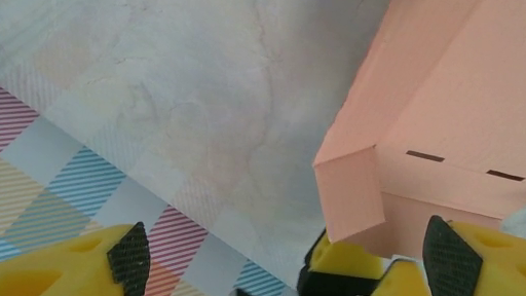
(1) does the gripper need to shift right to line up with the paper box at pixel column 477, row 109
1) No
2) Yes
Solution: 2
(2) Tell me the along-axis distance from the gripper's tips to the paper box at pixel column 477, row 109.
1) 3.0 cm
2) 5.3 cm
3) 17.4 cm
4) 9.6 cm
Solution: 4
